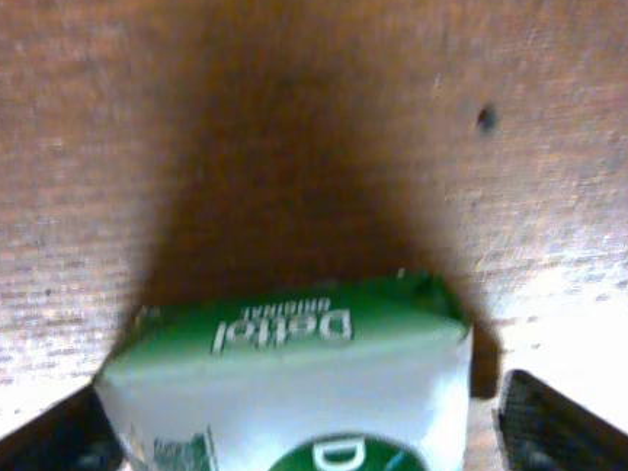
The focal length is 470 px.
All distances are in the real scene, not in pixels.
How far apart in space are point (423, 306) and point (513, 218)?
0.03 m

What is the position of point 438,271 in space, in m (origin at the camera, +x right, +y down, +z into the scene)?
(0.024, 0.007, 0.091)

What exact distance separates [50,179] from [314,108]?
1.89 inches

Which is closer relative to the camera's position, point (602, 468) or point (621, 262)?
point (602, 468)

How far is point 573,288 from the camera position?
93 mm

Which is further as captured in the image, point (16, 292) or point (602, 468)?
point (16, 292)

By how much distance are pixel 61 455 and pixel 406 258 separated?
0.07 metres

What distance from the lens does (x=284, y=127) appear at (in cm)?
8.0

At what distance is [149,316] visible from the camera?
88mm

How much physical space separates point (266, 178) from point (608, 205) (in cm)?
6.3

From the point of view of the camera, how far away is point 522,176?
0.08 m

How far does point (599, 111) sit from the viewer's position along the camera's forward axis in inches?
3.18

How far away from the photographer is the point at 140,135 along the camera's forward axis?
0.264 feet

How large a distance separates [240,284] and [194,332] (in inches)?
0.69

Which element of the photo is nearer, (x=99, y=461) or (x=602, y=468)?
(x=602, y=468)

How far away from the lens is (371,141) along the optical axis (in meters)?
0.08

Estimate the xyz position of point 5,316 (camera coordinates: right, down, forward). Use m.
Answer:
(-0.060, 0.016, 0.092)

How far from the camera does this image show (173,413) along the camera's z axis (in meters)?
0.07

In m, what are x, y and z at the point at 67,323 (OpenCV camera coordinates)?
(-0.048, 0.017, 0.092)

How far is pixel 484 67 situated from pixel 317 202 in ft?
0.12

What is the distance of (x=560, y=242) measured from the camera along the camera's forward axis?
0.09 m
